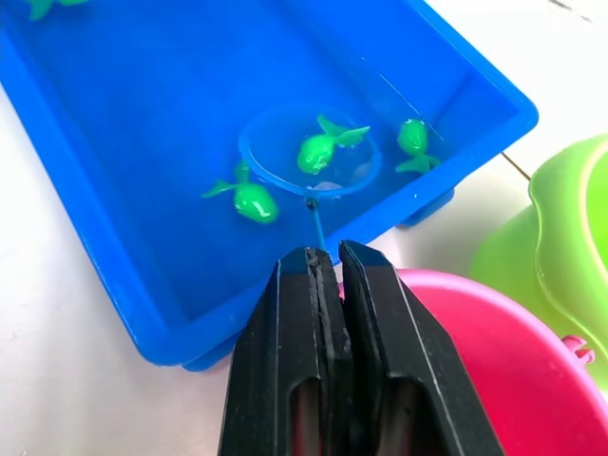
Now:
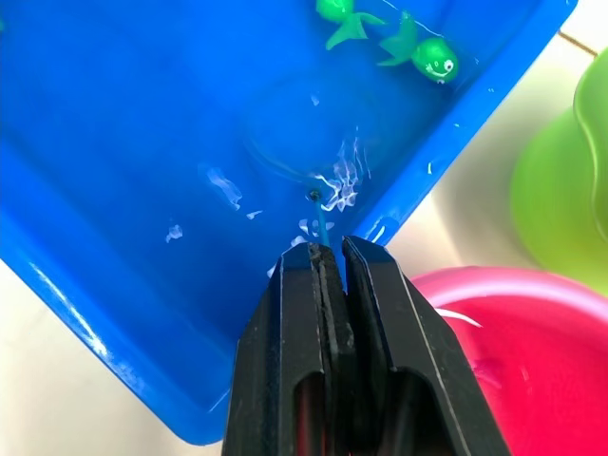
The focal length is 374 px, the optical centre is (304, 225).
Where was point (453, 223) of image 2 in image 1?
hidden
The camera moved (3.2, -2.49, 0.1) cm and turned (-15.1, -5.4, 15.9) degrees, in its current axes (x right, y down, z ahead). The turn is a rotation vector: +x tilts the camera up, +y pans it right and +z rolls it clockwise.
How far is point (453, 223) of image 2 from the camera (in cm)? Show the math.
In image 1: hidden, so can't triangulate
Estimated depth ≈ 17.8 cm
